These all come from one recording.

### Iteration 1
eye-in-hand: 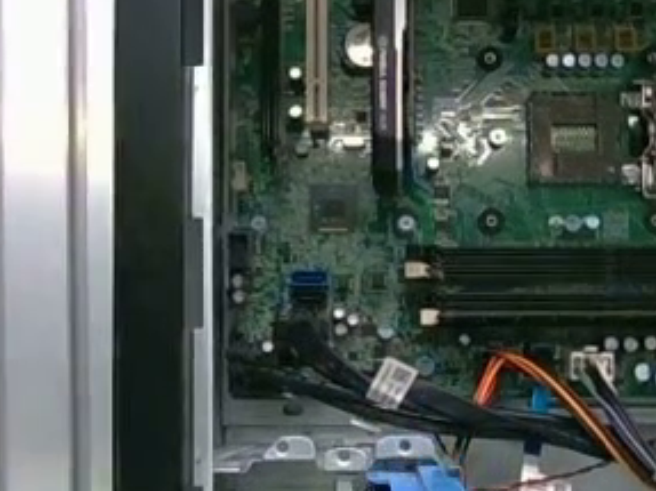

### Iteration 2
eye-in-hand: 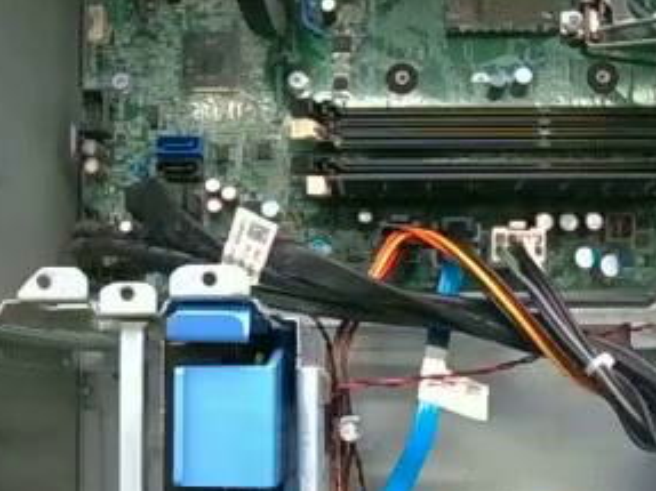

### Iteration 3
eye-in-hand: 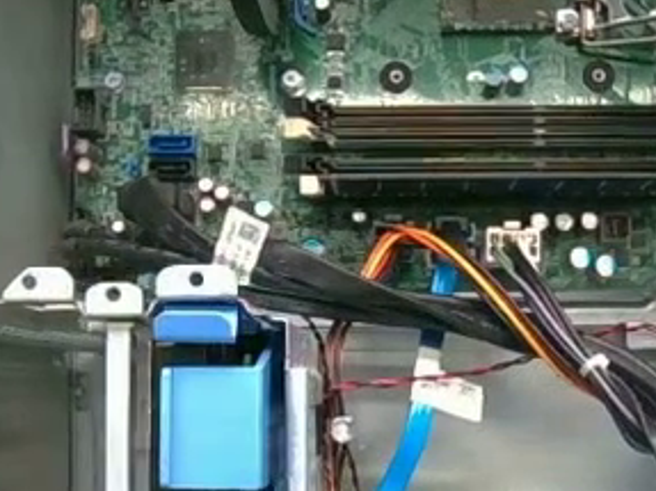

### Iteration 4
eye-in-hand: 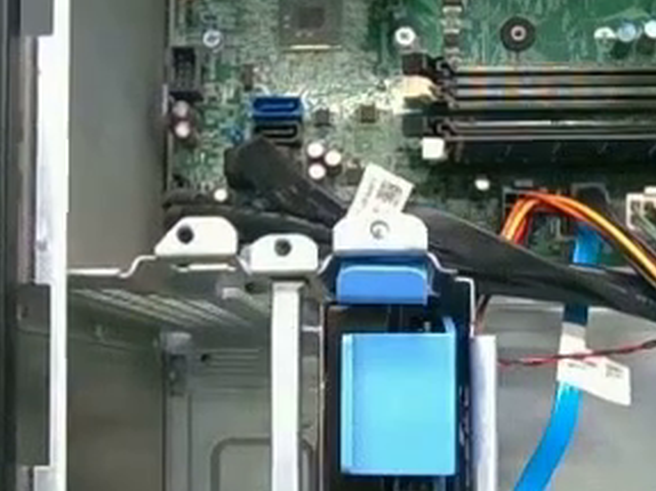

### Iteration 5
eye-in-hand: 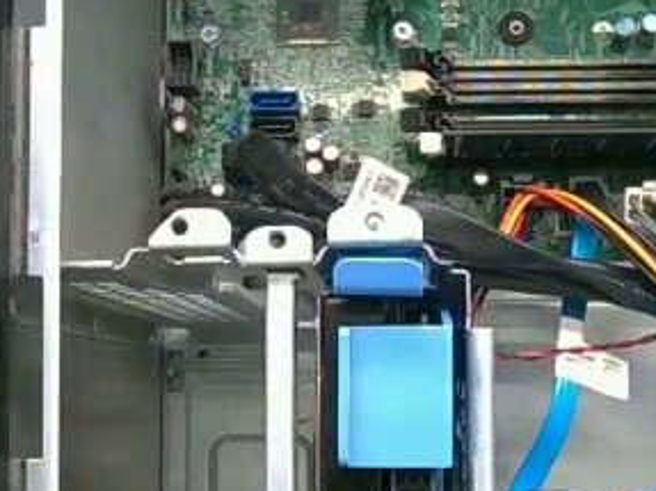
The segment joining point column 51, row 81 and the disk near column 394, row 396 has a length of 8.2 centimeters.
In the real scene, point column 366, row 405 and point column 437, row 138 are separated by 14.6 centimeters, point to point.
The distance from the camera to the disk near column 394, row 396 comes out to 16.3 centimeters.
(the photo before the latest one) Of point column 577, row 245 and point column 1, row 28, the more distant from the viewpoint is point column 577, row 245.
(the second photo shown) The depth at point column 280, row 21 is 32.0 centimeters.
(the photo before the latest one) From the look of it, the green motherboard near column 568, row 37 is 31.7 centimeters from the camera.
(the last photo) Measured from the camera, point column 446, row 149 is 30.1 centimeters away.
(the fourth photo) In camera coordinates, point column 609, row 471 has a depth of 30.9 centimeters.
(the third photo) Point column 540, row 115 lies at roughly 33.5 centimeters from the camera.
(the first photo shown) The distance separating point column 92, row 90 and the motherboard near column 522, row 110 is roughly 20.5 centimeters.
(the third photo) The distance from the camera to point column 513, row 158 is 33.4 centimeters.
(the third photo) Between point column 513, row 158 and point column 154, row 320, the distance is 17.7 centimeters.
